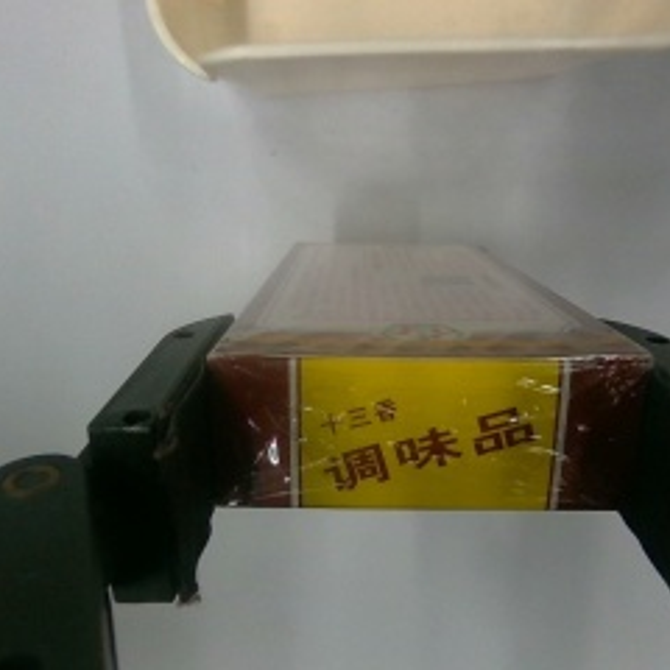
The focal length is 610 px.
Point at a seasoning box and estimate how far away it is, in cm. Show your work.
Pixel: (428, 406)
Endpoints: (210, 374), (643, 382)
Size in pixels = √((643 - 210)² + (382 - 374)²) = 433 px
Physical size ≈ 5.7 cm
Depth = focal length × physical size / size in pixels = 610 × 5.7 / 433 = 8.0 cm
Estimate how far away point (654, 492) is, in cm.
8.0
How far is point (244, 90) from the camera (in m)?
0.219
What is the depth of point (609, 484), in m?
0.084
